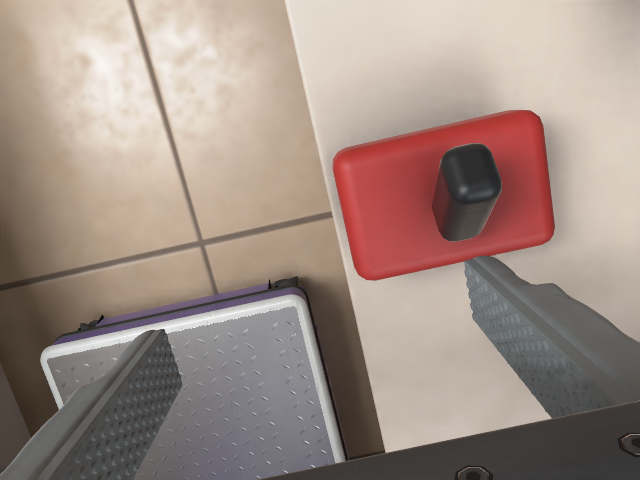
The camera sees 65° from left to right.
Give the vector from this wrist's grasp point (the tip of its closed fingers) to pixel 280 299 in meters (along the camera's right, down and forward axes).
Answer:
(-0.072, 0.078, 0.727)

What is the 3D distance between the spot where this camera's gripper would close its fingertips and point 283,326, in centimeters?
74.8

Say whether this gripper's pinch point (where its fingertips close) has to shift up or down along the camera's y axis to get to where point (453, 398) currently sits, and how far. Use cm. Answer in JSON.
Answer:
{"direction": "down", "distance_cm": 5.9}

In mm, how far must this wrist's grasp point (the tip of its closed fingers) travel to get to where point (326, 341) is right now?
968

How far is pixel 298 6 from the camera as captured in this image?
23.3cm

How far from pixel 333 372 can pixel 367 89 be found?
0.982 meters

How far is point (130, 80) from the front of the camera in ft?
3.260

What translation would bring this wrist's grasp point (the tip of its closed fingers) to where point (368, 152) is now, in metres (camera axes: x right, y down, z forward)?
(0.020, -0.067, 0.024)

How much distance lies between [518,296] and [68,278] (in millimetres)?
1134

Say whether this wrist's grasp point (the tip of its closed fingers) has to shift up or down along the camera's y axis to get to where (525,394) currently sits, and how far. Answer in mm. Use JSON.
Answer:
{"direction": "down", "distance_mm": 56}

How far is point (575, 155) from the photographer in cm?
25.0

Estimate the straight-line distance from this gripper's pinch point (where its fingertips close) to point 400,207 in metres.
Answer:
0.062

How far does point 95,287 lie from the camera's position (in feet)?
3.599

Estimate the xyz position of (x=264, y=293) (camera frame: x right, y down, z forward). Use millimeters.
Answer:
(-107, 103, 961)

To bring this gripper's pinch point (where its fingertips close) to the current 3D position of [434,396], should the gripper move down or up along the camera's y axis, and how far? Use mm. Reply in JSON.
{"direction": "down", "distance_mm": 58}

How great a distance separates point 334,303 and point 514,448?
1.048m

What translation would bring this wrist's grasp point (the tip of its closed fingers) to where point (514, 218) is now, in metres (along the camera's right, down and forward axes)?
(0.083, -0.040, 0.028)

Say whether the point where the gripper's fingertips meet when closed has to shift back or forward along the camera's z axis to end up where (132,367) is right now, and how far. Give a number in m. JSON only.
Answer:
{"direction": "back", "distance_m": 0.030}

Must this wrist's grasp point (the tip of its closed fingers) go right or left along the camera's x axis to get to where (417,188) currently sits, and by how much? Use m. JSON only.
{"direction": "right", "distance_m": 0.041}

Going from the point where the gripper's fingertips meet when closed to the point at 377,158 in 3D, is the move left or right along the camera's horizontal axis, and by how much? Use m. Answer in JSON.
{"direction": "right", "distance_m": 0.024}
